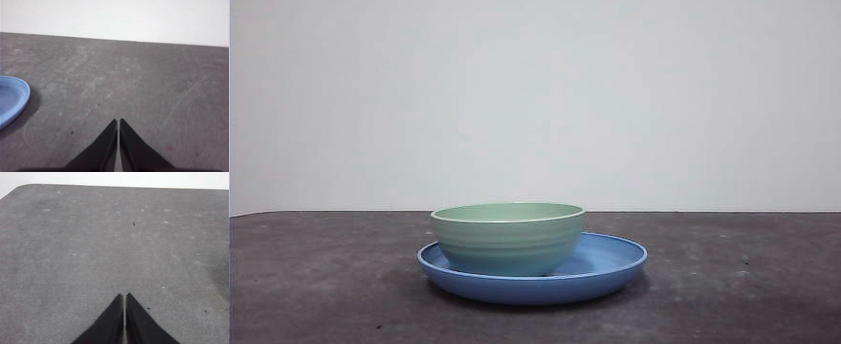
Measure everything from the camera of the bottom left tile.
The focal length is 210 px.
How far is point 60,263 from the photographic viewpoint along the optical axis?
0.346 metres

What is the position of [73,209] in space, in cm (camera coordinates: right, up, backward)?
(-10.2, 12.0, -52.5)

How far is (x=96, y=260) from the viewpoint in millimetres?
353

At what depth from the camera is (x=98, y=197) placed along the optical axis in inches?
23.73

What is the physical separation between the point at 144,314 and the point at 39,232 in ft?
1.231

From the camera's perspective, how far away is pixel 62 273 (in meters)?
0.325

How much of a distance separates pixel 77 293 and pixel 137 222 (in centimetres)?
24.9

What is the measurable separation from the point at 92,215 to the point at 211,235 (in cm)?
26.8

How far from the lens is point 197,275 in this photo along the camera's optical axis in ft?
1.077

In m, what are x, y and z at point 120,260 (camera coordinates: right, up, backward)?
(0.011, -0.005, -0.354)

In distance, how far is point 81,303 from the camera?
0.913ft

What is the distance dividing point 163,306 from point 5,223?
1.196 ft

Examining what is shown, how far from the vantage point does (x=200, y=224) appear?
1.555 ft

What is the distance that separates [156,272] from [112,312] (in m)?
0.243

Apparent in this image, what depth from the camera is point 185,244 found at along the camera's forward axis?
404 millimetres

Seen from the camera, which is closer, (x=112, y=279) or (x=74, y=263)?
(x=112, y=279)

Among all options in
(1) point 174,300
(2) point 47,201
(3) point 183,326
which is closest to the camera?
(3) point 183,326

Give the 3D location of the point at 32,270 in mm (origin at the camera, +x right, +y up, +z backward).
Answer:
(-124, -18, -331)

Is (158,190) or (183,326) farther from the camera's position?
(158,190)

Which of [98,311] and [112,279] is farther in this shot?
[112,279]

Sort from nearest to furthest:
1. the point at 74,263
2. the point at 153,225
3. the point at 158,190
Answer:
the point at 74,263 → the point at 153,225 → the point at 158,190

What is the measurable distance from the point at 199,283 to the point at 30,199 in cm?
47.1

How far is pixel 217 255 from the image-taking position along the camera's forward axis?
1.229 feet
